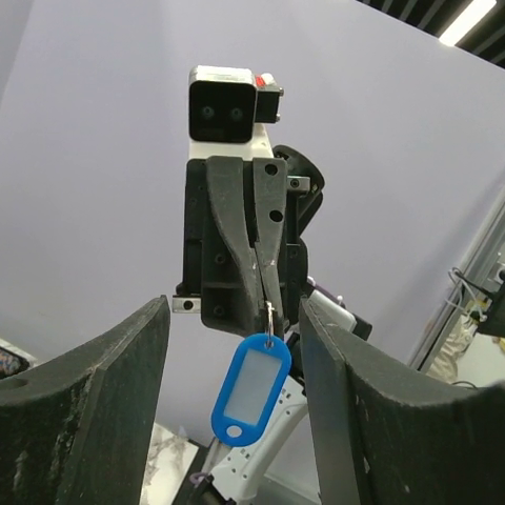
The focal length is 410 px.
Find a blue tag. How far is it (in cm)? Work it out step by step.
Pixel: (259, 370)
Endpoints: (226, 380), (276, 401)
Apparent span = √((276 - 226)² + (401 - 380)²) = 54 px
Actual span ≈ 2.2 cm
Depth = focal length × actual span / apparent span = 410 × 2.2 / 54 = 16.7 cm
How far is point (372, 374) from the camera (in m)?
0.08
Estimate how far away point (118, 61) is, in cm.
84.5
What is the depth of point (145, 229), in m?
0.89
